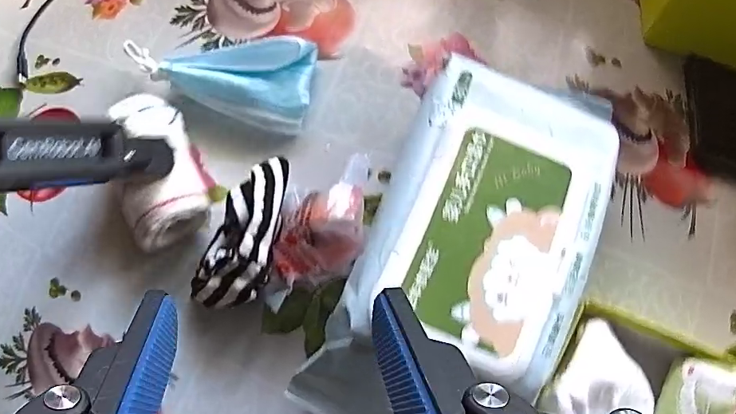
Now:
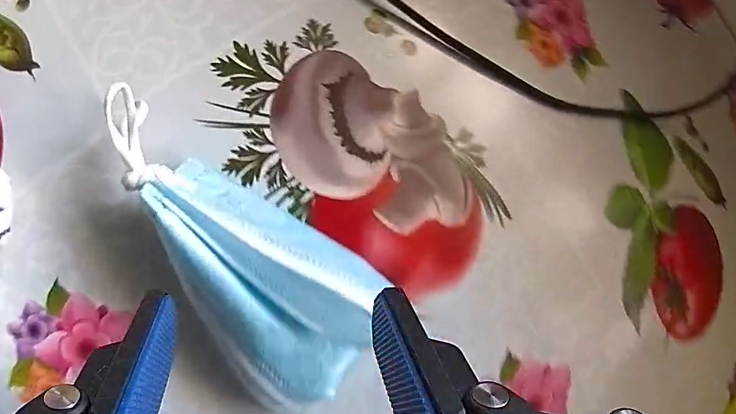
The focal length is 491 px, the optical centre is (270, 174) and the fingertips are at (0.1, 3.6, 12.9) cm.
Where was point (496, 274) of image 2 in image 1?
[372, 17]
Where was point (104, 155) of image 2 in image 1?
[138, 85]
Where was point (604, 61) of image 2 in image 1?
out of view
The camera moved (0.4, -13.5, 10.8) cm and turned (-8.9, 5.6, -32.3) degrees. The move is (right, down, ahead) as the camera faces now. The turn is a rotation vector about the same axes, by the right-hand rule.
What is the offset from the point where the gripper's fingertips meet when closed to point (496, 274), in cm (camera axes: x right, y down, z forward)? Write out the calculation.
In image 1: (372, 17)
Lens distortion: noticeable, but triangulation still works here
With the camera's turn undone = (372, 17) rotated by (8.9, -5.6, 32.3) degrees = (420, 7)
Disparity in y = 7 - 274 = -267 px
Pixels from centre = 7 - 174 = -167 px
Depth = (focal length · move down - pixels from centre · move ahead) / disparity = (491 · (-13.5) - (-167) · 10.8) / (-267) = (-6628.5 - (-1803.6)) / (-267) = -4824.9 / (-267) = 18.1 cm
Right of the camera ≈ 9.1 cm
Down from the camera ≈ 4.0 cm
From the fingertips = (right, down, depth) - fingertips = (9.1, 4.0, 18.1) - (0.1, 3.6, 12.9) = (9.0, 0.4, 5.2) cm
Would closing now pinch that exact spot? no
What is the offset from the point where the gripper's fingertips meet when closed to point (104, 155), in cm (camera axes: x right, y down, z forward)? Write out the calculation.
In image 1: (138, 85)
Lens distortion: small
With the camera's turn undone = (138, 85) rotated by (8.9, -5.6, 32.3) degrees = (176, -73)
Disparity in y = -73 - 155 = -228 px
Pixels from centre = -73 - 174 = -247 px
Depth = (focal length · move down - pixels from centre · move ahead) / disparity = (491 · (-13.5) - (-247) · 10.8) / (-228) = (-6628.5 - (-2667.6)) / (-228) = -3960.9 / (-228) = 17.4 cm
Right of the camera ≈ -6.2 cm
Down from the camera ≈ -0.7 cm
From the fingertips = (right, down, depth) - fingertips = (-6.2, -0.7, 17.4) - (0.1, 3.6, 12.9) = (-6.3, -4.3, 4.5) cm
Would closing now pinch that exact spot? no
